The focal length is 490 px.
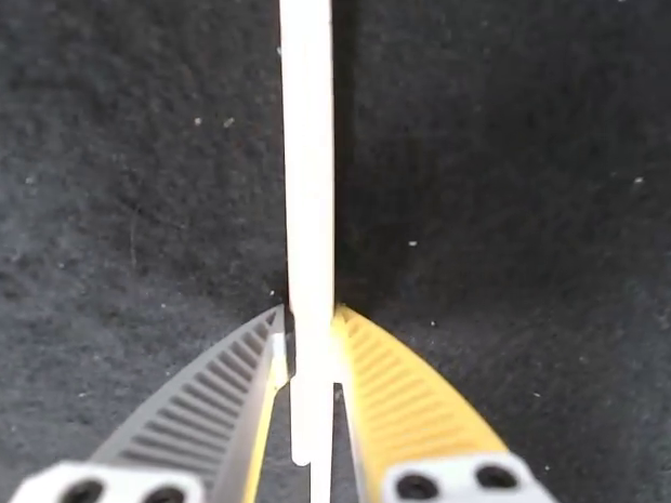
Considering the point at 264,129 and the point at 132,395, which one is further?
the point at 132,395

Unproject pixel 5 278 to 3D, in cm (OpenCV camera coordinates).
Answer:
(-7.7, 0.6, 11.3)

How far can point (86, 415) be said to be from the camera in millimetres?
135

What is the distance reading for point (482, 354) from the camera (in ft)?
0.42

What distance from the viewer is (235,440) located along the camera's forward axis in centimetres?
8.4

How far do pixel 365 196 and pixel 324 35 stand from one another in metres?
0.03

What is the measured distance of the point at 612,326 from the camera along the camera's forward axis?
12.5 cm

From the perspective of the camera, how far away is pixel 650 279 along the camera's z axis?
11.9 cm

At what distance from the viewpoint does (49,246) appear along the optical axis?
0.360ft

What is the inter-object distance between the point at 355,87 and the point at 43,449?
0.13 metres

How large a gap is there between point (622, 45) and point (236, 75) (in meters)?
0.07

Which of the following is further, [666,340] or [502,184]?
[666,340]

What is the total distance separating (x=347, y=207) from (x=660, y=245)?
7.2 centimetres

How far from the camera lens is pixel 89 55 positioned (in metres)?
0.09

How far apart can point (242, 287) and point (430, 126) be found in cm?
5.6

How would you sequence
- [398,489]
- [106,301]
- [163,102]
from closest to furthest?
1. [398,489]
2. [163,102]
3. [106,301]

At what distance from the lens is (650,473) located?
153mm

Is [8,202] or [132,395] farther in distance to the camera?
[132,395]

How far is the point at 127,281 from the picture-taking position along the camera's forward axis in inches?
4.52

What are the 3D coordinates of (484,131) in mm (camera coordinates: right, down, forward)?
(30, -24, 100)

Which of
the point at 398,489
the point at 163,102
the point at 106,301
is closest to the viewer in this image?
the point at 398,489

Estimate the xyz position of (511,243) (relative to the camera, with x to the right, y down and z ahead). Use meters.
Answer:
(0.040, -0.002, 0.113)

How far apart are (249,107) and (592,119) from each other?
68 mm
